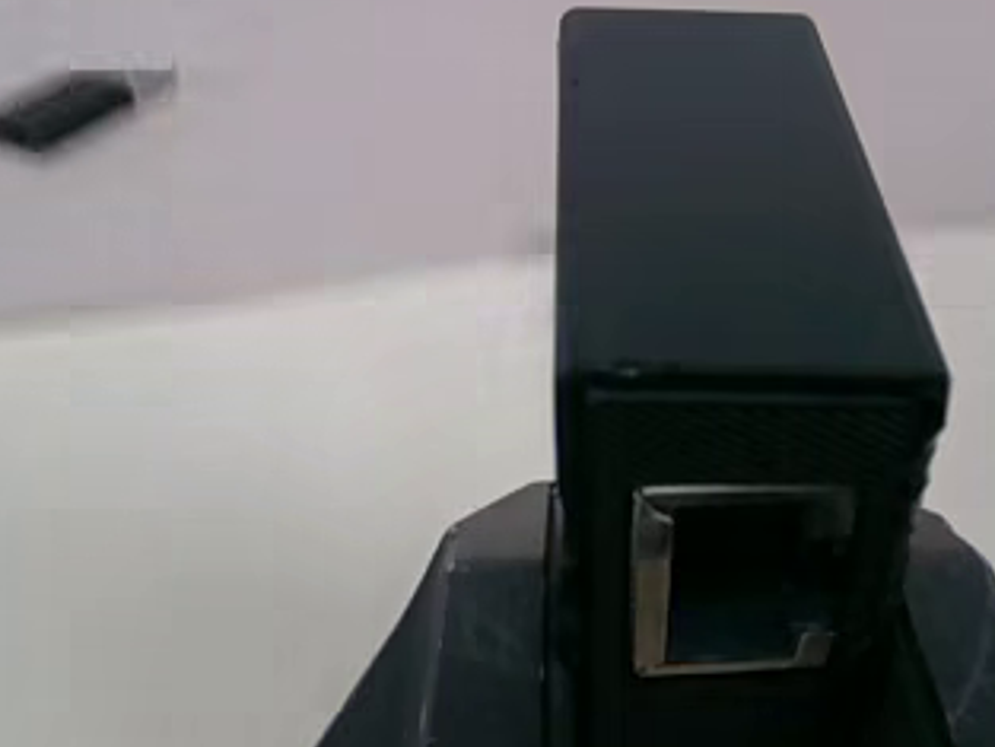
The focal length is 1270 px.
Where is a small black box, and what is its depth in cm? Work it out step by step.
Position in the image: (751, 370)
Edges: (561, 491), (920, 491)
Size in the image = 920 - 561 = 359 px
Physical size ≈ 1.8 cm
Distance = focal length × physical size / size in the image = 1270 × 1.8 / 359 = 6.4 cm
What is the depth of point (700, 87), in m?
0.08
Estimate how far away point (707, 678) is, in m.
0.07
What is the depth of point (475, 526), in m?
0.08
